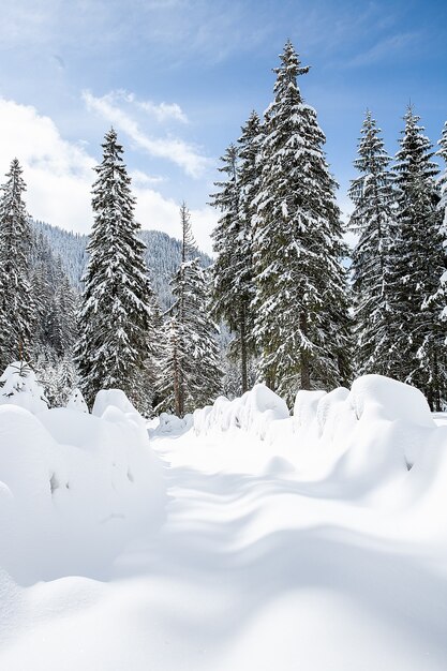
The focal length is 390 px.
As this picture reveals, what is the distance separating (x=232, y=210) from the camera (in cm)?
2077

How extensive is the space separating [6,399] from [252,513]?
229 inches

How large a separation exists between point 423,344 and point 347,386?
3748 millimetres

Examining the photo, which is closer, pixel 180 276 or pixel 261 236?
pixel 261 236

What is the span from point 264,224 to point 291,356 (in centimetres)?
526

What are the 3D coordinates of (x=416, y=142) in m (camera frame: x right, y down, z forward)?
(9.75, -9.78, 19.75)

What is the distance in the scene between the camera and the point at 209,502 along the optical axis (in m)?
5.07

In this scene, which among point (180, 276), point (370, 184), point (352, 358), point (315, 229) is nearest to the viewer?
point (315, 229)

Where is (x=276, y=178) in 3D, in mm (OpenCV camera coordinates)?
(1987, -5942, 14781)

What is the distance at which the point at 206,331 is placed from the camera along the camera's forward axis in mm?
26000

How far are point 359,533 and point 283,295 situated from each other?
1108cm

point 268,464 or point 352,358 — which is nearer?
point 268,464

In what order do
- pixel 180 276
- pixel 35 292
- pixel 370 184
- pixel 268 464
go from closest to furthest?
pixel 268 464 → pixel 370 184 → pixel 180 276 → pixel 35 292

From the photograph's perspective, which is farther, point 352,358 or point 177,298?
point 177,298

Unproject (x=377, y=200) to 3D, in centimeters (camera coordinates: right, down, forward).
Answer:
(772, -673, 1953)

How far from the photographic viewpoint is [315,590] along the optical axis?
7.62 ft

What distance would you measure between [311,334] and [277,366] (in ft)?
5.56

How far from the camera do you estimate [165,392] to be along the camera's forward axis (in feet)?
82.5

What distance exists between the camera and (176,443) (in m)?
13.8

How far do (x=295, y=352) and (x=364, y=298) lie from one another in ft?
26.5

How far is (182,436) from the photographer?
14.9m

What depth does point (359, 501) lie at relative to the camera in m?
3.91

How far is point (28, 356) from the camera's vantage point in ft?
57.4
